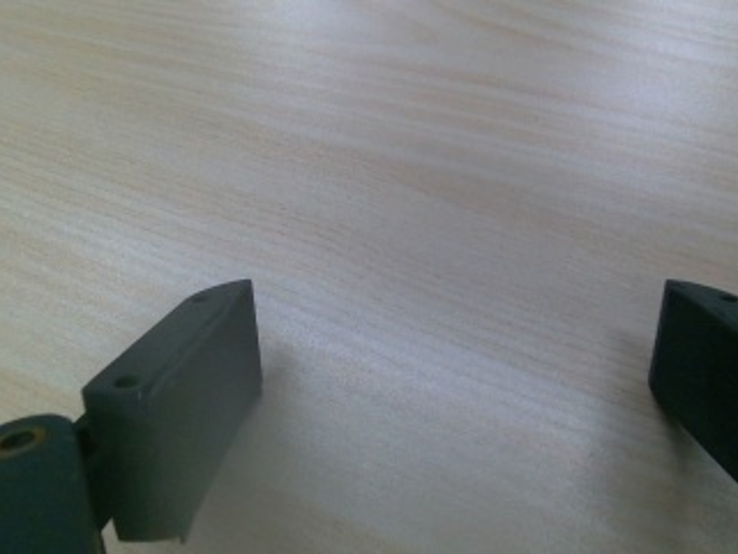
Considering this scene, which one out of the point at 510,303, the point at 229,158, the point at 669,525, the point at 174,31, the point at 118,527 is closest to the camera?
the point at 118,527

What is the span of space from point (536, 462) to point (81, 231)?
116 millimetres

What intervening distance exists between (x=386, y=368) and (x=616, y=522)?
5.2 centimetres

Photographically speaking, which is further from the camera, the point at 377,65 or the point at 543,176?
the point at 377,65

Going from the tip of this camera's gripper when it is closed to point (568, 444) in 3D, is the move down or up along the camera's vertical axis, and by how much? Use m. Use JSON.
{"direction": "down", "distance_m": 0.026}

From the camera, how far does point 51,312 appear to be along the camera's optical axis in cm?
11.7

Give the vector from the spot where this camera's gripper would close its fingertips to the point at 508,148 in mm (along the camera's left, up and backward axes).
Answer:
(-18, 40, -19)

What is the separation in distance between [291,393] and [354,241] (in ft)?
0.12

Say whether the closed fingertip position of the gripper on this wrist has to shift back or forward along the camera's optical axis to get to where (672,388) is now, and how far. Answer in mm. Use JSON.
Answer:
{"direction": "back", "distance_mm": 29}

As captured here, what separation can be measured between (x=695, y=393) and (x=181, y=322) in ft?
0.26

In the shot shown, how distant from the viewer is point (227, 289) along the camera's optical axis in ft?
0.28

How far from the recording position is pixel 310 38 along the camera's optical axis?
15.6cm

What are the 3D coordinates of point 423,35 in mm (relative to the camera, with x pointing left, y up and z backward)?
(-17, 75, -154)

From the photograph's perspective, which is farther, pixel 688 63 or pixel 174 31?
pixel 174 31

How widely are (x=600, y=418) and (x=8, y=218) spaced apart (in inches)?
5.71

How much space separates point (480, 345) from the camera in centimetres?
10.5

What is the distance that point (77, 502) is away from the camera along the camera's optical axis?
0.160 feet

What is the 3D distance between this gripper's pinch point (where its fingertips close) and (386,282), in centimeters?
1.6

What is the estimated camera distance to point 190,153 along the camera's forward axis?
13.7 cm

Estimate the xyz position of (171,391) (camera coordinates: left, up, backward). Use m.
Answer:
(0.024, -0.014, -0.063)

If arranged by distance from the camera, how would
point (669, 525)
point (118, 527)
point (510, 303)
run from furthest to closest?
point (510, 303)
point (669, 525)
point (118, 527)

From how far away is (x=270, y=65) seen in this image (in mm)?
151

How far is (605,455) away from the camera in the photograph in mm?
92

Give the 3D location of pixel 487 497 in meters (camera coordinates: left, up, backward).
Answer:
(-0.022, -0.041, -0.091)

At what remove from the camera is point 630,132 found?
5.11 inches

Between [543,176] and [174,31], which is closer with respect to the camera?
[543,176]

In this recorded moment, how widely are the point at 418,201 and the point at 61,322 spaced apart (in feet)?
0.28
